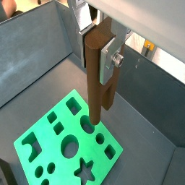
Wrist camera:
Query: Judging from the image, how far is the bar @ (96, 76) from the surface at (53, 25)? Answer in centimetres. Just the number.
Result: 49.1
Query: Please tell me the depth of the bar @ (96, 76) as seen from the camera. Answer in centimetres. Just the number.
Result: 14.3
Query: Report the depth value at the surface at (53, 25). Answer in centimetres. Just the number.
Result: 53.7
Query: Please tell me the depth of the surface at (139, 41) as seen from the camera. Answer in centimetres. Just the number.
Result: 44.0
Query: If you measured from the camera, would the surface at (53, 90) or the surface at (32, 175) be closer?
Result: surface at (32, 175)
